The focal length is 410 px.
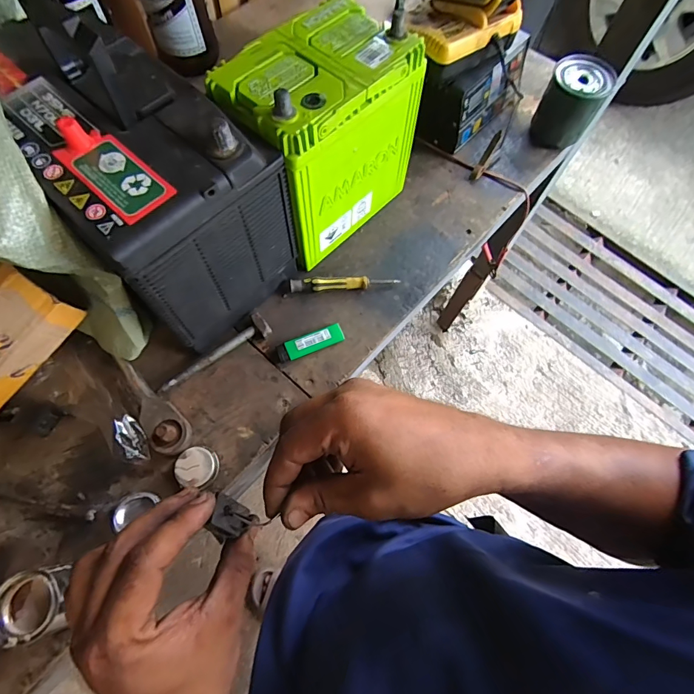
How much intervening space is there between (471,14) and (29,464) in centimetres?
73.1

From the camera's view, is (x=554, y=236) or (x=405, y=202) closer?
(x=405, y=202)

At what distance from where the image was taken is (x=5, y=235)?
30.4 centimetres

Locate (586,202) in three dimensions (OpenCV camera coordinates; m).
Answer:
(0.936, -0.562, 1.587)

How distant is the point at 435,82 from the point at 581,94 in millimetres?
204

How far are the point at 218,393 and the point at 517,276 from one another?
4.478 feet

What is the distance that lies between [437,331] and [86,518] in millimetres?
1238

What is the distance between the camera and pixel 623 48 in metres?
0.572

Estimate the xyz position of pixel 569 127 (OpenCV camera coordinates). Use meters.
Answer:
(0.326, -0.322, 0.596)

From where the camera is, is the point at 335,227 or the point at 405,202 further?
the point at 405,202

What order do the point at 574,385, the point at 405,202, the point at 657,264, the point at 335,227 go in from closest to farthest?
the point at 335,227
the point at 405,202
the point at 574,385
the point at 657,264

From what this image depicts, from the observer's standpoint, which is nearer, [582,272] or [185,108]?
[185,108]

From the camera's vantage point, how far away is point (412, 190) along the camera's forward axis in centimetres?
59.4

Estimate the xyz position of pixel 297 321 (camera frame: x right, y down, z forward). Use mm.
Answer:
(-61, -31, 505)

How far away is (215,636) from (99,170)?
344 mm

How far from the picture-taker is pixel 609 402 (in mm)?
1354

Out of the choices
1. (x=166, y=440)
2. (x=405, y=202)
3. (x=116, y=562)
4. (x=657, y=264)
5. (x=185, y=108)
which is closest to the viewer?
(x=116, y=562)

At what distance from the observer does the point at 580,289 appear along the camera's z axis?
4.924 ft

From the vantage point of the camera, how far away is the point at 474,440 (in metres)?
0.230

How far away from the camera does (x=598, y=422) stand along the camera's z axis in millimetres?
1343

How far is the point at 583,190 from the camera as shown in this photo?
1.610m

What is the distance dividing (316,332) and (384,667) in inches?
12.74

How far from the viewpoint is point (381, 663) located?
0.903 feet
